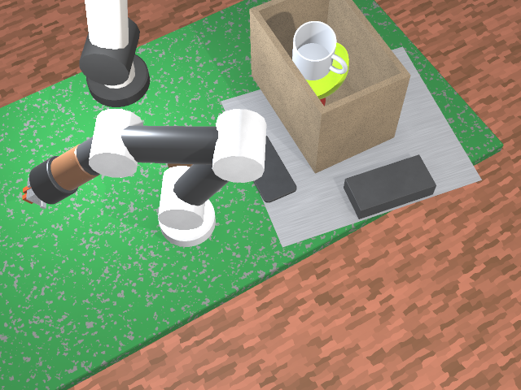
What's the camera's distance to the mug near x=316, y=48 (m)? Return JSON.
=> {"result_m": 1.59}
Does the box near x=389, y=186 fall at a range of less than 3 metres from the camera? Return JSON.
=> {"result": true}
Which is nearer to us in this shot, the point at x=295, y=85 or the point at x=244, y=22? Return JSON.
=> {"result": "point at x=295, y=85"}
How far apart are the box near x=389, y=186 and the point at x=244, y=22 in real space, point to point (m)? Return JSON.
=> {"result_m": 0.57}
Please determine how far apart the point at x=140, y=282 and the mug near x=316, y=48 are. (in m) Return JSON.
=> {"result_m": 0.61}
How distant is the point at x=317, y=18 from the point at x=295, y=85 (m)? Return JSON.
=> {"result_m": 0.26}
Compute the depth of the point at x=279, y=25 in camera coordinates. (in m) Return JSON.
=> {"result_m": 1.62}
